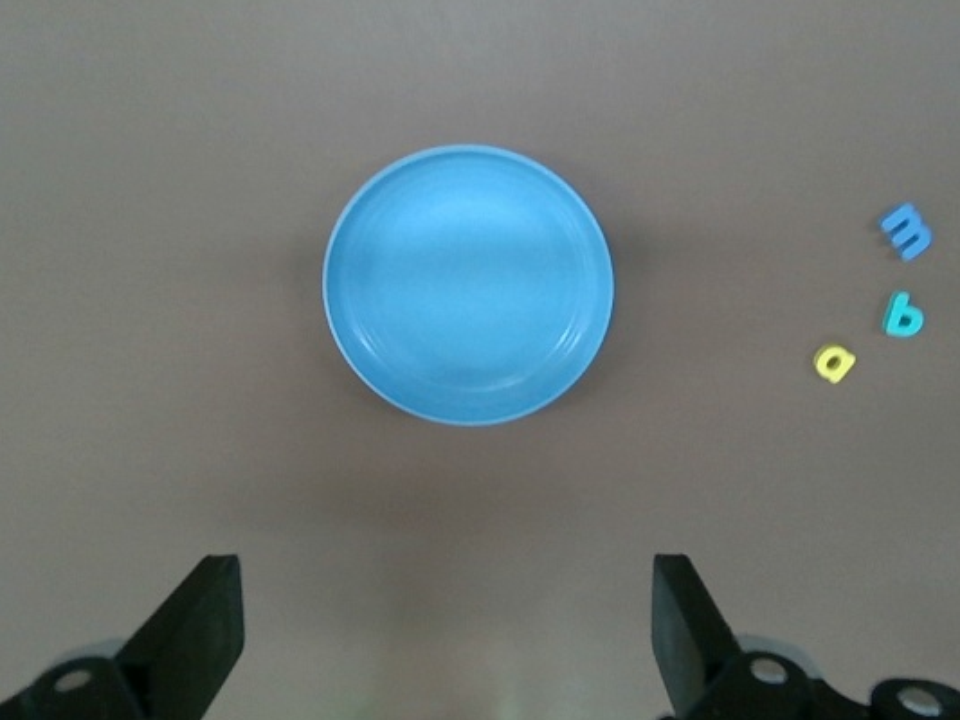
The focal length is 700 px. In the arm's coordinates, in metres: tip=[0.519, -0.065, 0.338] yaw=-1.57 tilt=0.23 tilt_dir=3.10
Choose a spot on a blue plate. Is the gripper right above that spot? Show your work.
Blue plate: at (470, 263)
Going straight down, the gripper lands at: (482, 244)
Offset right in the image ~ -0.009 m
Offset up in the image ~ -0.013 m
Image right, in the arm's axes = (cos(yaw), sin(yaw)) = (cos(-1.57), sin(-1.57)) = (0.001, -1.000)
Image up, in the arm's axes = (-sin(yaw), cos(yaw)) = (1.000, 0.001)
Move = offset right * image right + offset up * image up = -0.009 * (0.001, -1.000) + (-0.013) * (1.000, 0.001) = (-0.013, 0.009) m
New position = tip + move = (0.519, -0.065) + (-0.013, 0.009) = (0.506, -0.056) m
Distance to move = sqrt((-0.013)**2 + 0.009**2) = 0.016 m
Lined up (within 0.02 m)? 0.016 < 0.02, so yes
